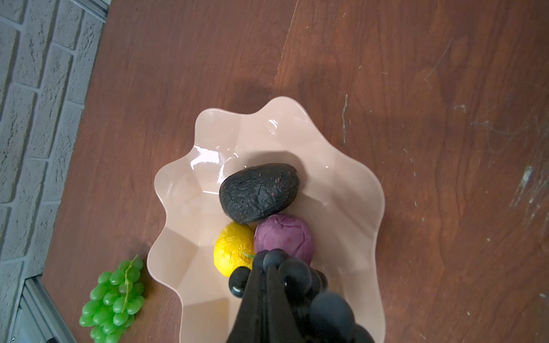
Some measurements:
Please tell me the depth of the point at (409, 247) as seen from the camera. (in centimeters)
Answer:
17.9cm
I want to know how far the point at (252, 38) is from the camera. (in centimeters)
Answer:
28.5cm
What's the camera's distance to the point at (137, 144), in centimeters?
Answer:
38.4cm
